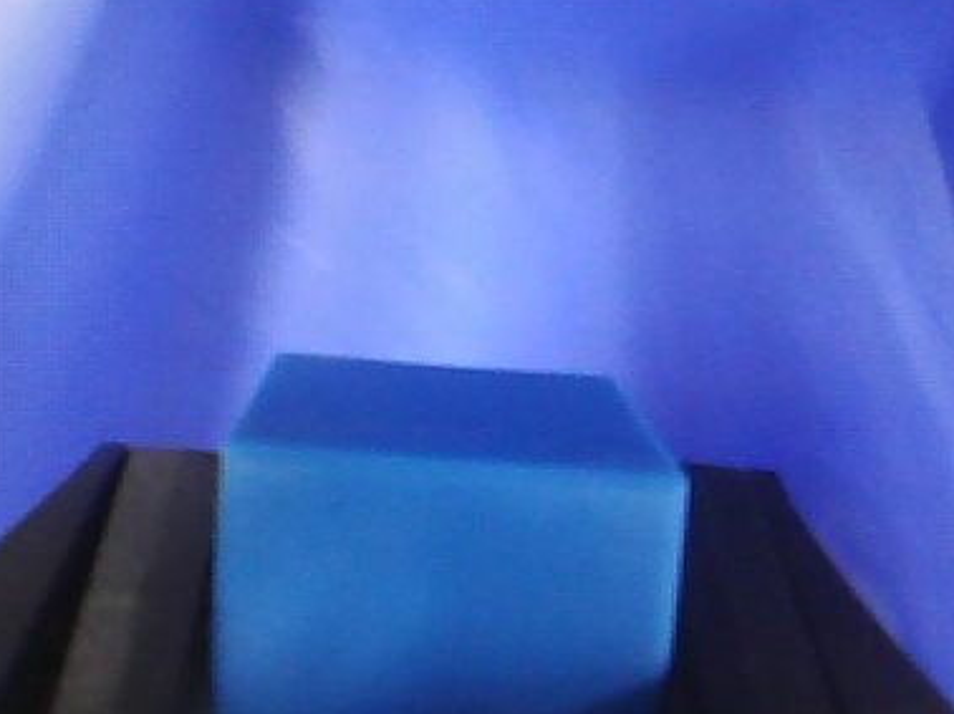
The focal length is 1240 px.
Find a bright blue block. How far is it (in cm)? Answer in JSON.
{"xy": [450, 543], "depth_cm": 9.3}
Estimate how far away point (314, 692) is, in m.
0.097
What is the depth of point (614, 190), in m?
0.513
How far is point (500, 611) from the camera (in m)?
0.094
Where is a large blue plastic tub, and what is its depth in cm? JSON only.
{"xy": [765, 76], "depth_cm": 54.7}
